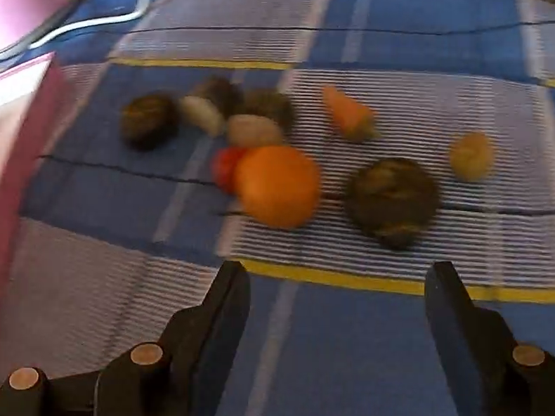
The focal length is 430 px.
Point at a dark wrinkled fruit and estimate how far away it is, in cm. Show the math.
Location: (390, 196)
Edges: (359, 169), (425, 229)
Span in pixels = sqrt((425 - 359)^2 + (229 - 169)^2) = 89 px
Real span ≈ 4.1 cm
Depth = focal length * real span / span in pixels = 430 * 4.1 / 89 = 19.8 cm
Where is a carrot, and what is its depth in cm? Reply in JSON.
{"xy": [351, 117], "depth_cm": 24.2}
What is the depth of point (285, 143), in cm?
23.3
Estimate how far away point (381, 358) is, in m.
0.165
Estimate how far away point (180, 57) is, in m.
0.324
